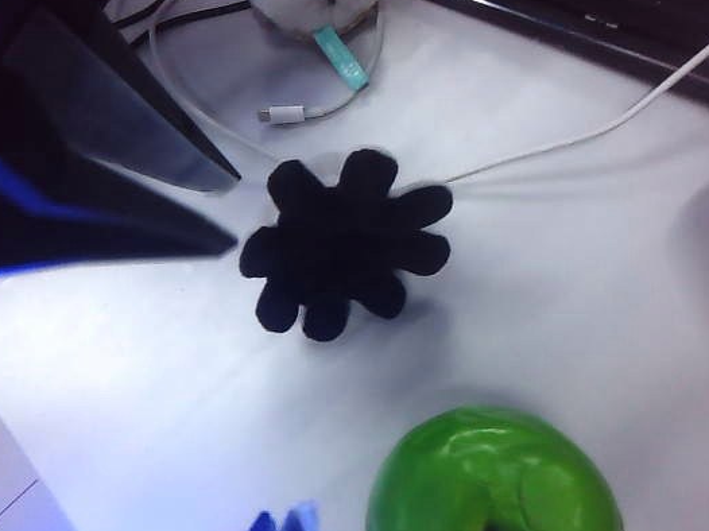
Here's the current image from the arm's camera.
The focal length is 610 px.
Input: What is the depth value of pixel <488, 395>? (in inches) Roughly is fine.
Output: 10in.
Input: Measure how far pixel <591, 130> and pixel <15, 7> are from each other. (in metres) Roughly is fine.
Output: 0.24m.
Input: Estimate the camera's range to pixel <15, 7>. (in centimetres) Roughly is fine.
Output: 14cm.
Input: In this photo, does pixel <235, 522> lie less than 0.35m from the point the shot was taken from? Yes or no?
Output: Yes.
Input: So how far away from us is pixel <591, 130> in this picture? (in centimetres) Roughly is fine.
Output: 30cm.
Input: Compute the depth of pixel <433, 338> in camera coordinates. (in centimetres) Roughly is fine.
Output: 27cm.
